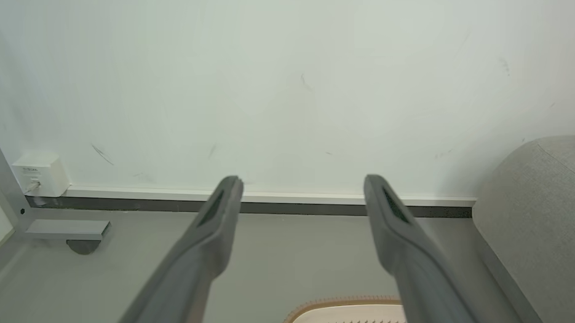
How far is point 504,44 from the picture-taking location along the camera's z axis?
1.996 feet

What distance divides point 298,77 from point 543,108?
1.940 ft

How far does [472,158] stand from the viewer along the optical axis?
75.8cm

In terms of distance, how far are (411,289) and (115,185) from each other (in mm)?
865

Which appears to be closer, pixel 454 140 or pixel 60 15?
pixel 60 15

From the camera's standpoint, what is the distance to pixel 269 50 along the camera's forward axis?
2.026 ft

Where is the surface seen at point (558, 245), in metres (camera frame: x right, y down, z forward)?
(0.444, 0.138, 0.465)

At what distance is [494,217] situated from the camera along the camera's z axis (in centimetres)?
61.7

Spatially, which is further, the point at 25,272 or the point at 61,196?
the point at 61,196

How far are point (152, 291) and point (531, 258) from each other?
26.18 inches

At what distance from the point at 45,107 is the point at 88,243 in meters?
0.324

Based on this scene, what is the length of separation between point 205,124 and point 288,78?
22.0 cm

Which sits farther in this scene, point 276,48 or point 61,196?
point 61,196

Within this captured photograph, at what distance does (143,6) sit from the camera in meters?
0.573

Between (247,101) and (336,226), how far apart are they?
402 mm

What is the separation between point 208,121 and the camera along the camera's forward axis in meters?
0.699

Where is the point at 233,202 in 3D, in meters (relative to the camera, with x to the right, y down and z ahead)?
(-0.017, 0.013, 0.097)

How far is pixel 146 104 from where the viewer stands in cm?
67.7

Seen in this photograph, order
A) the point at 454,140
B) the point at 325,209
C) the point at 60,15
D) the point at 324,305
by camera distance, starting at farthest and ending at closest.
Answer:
the point at 325,209 → the point at 454,140 → the point at 60,15 → the point at 324,305

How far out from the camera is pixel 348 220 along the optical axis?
82.4 cm

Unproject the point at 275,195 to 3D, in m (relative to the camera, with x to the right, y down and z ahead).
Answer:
(-0.032, 0.091, 0.804)

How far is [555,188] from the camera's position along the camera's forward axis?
19.41 inches

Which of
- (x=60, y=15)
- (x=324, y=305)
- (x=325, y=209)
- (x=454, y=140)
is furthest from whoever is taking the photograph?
(x=325, y=209)
